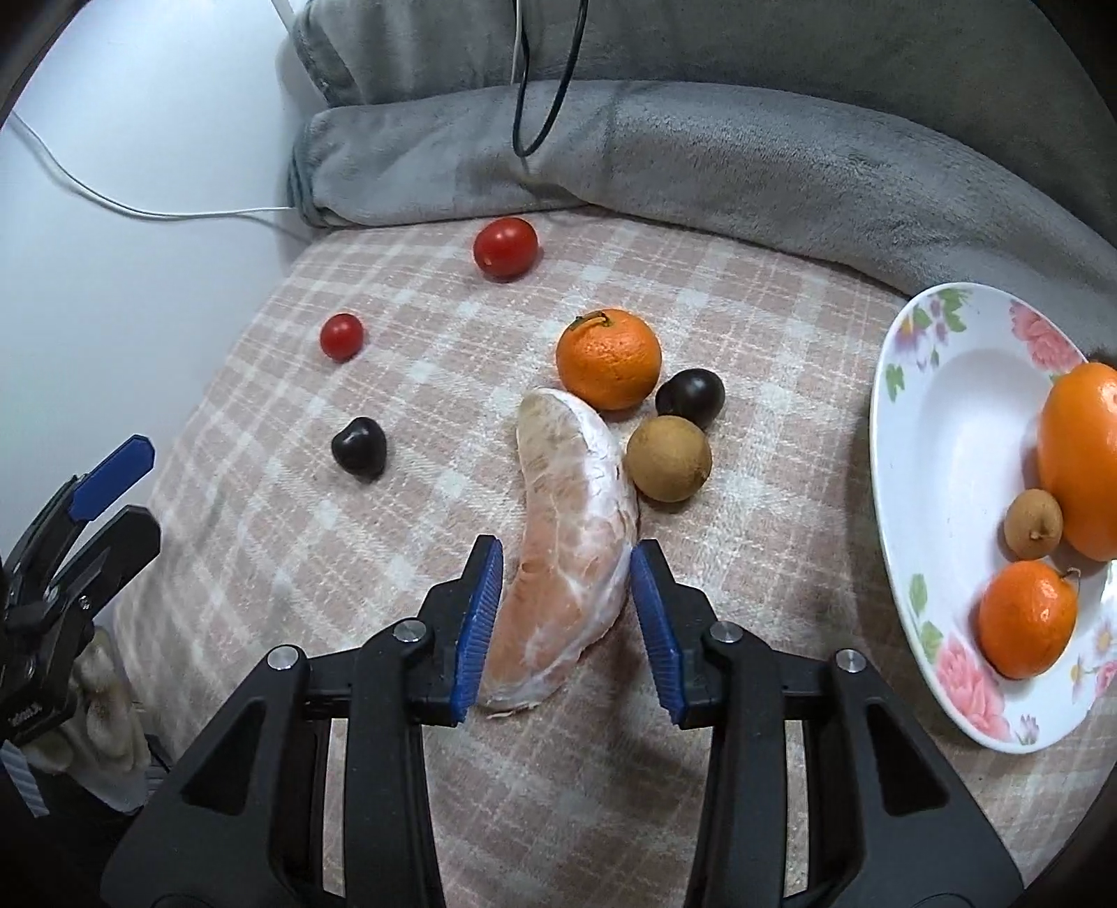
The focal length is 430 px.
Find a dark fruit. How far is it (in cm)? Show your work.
Location: (690, 397)
Endpoints: (662, 384), (722, 407)
Size in the image = √((722 - 662)² + (407 - 384)²) = 64 px
Actual size ≈ 2.2 cm
Distance from the camera = focal length × actual size / size in the image = 430 × 2.2 / 64 = 14.8 cm
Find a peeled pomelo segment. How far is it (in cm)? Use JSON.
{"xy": [573, 552], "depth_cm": 11.3}
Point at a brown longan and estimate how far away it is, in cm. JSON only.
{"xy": [669, 458], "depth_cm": 12.1}
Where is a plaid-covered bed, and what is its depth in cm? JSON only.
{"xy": [629, 804], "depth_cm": 9.5}
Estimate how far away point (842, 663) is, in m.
0.063
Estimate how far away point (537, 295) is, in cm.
19.6
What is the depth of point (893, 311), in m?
0.150
